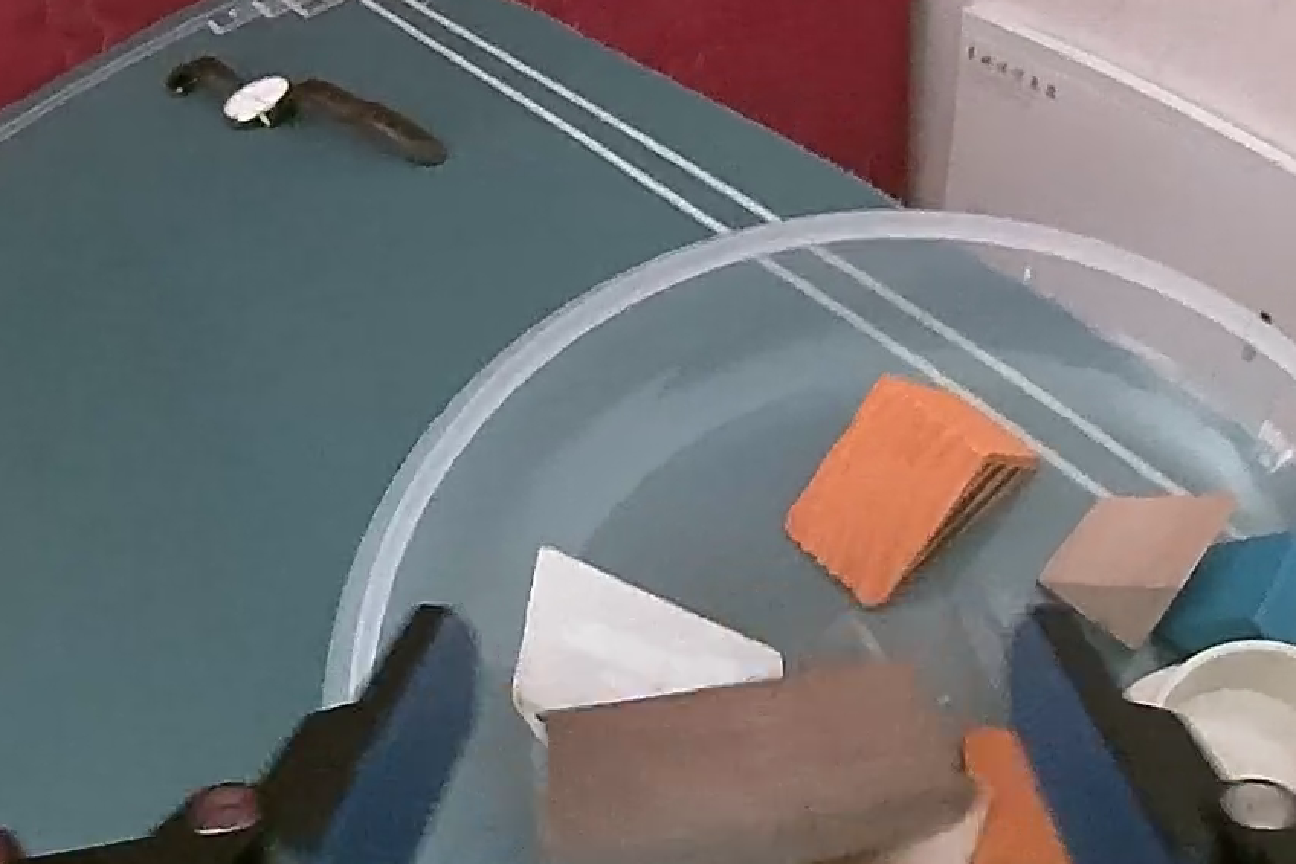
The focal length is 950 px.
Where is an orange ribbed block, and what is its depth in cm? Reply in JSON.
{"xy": [898, 504], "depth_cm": 19.2}
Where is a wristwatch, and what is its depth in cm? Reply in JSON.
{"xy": [296, 98], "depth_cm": 33.0}
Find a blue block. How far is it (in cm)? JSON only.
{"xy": [1257, 596], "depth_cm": 17.0}
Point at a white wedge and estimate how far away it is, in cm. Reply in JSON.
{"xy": [623, 641], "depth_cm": 15.4}
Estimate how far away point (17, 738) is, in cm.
16.5
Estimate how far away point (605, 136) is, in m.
0.318
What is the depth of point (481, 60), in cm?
36.1
